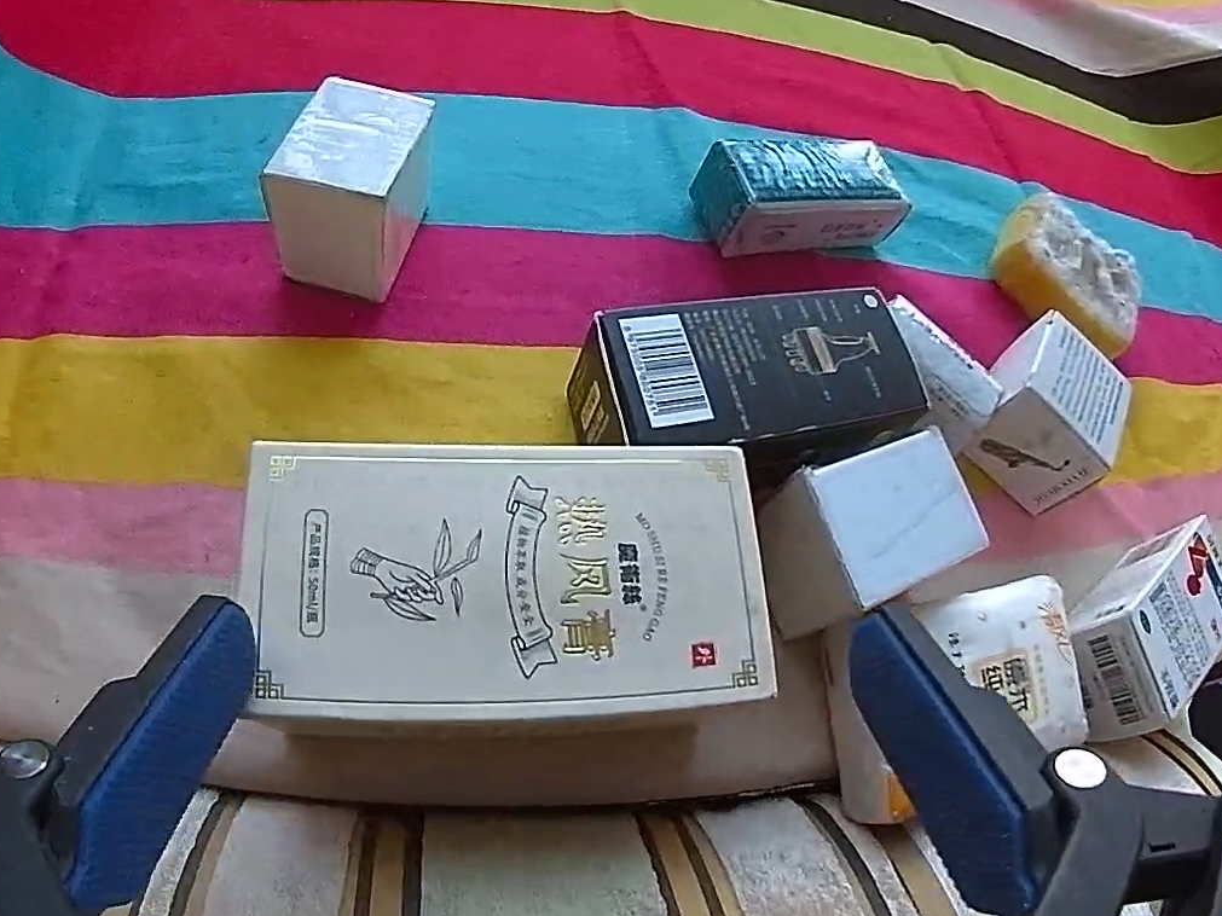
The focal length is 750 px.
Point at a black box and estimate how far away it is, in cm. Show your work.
Location: (793, 376)
Edge pixels: (738, 298), (754, 484)
Span in the image = √((754 − 738)² + (484 − 298)²) = 187 px
Real span ≈ 4.4 cm
Distance = focal length × real span ÷ span in the image = 750 × 4.4 ÷ 187 = 17.6 cm
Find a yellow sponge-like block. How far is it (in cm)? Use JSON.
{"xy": [1048, 261], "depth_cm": 22.5}
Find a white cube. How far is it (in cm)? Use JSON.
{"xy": [343, 185], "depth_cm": 16.9}
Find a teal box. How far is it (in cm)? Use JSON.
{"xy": [766, 196], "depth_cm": 20.9}
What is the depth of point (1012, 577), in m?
0.20
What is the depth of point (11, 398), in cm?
17.3
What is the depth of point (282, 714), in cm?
10.8
